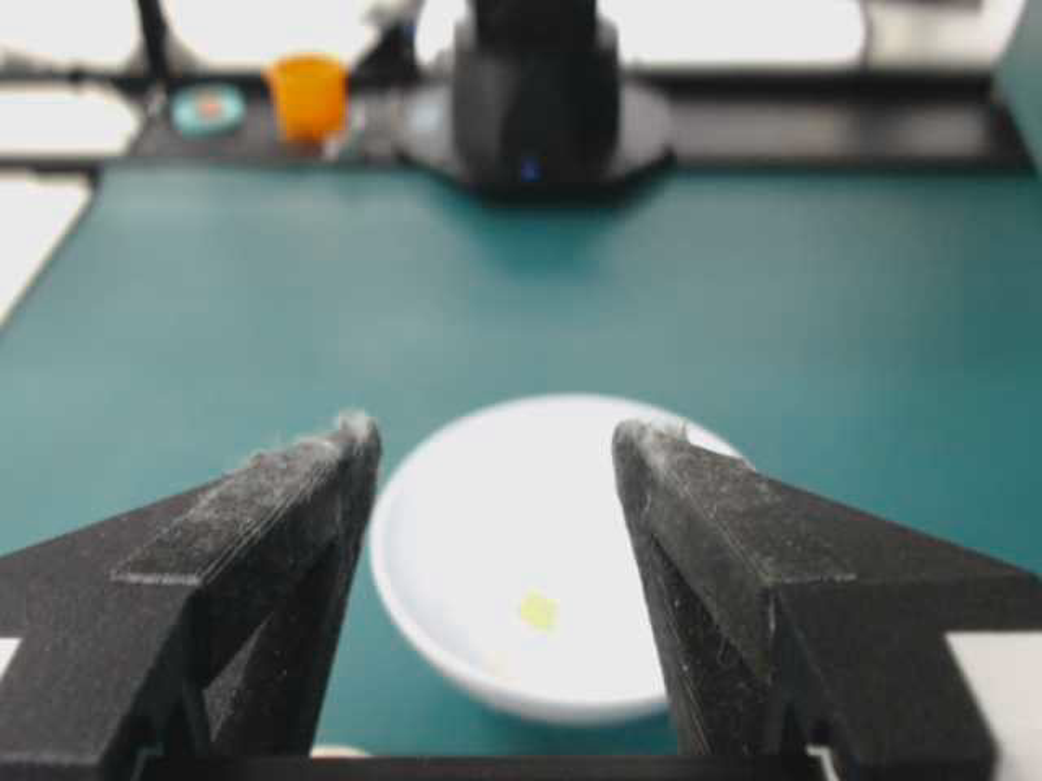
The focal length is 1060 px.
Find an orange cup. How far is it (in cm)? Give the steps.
Pixel: (311, 96)
Edge pixels: (272, 100), (347, 100)
Size in the image = 347 − 272 = 75 px
Actual size ≈ 5.6 cm
Distance from the camera = focal length × actual size ÷ size in the image = 1060 × 5.6 ÷ 75 = 79.1 cm
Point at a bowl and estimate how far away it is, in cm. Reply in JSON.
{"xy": [490, 653], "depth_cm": 40.9}
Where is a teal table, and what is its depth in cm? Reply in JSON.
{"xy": [847, 311], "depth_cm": 62.4}
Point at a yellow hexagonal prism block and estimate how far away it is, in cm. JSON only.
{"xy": [538, 610], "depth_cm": 42.3}
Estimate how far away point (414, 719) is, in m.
0.407
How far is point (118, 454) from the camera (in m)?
0.527
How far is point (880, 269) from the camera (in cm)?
66.2
